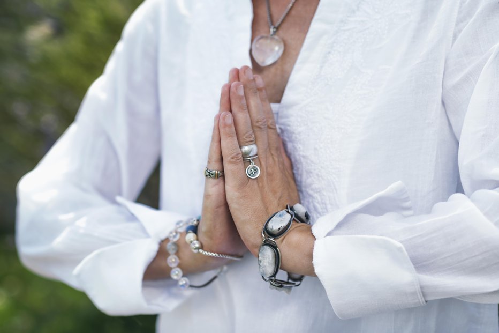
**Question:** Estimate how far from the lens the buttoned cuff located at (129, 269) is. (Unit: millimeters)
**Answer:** 689 mm

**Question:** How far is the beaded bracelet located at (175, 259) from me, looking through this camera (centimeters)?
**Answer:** 68.6 cm

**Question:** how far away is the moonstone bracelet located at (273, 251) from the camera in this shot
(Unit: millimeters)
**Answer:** 608 mm

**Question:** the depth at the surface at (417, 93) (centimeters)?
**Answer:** 61.6 cm

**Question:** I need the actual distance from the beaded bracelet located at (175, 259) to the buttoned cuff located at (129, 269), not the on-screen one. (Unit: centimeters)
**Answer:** 4.4 cm

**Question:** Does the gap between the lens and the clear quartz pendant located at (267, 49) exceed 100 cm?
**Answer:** No

